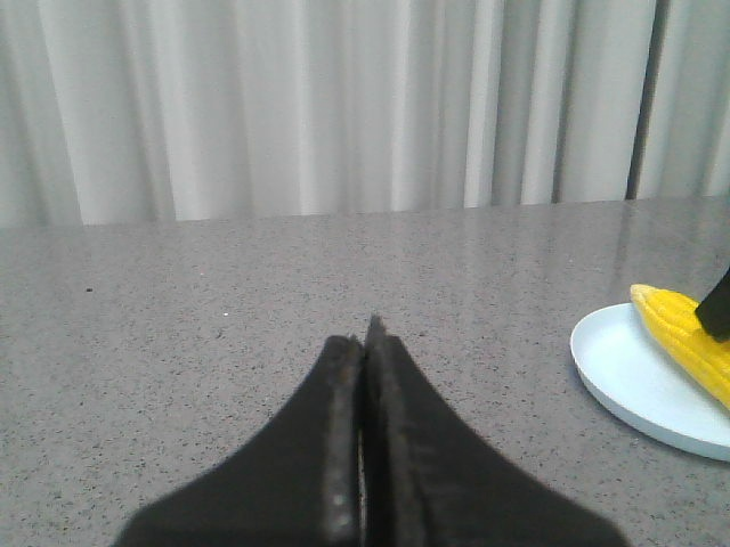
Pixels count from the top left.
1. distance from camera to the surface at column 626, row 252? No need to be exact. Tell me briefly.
It's roughly 65 centimetres from the lens.
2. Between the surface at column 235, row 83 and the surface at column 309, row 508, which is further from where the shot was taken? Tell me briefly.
The surface at column 235, row 83, it's more distant.
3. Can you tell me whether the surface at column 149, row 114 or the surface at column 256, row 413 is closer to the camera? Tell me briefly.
The surface at column 256, row 413, it seems.
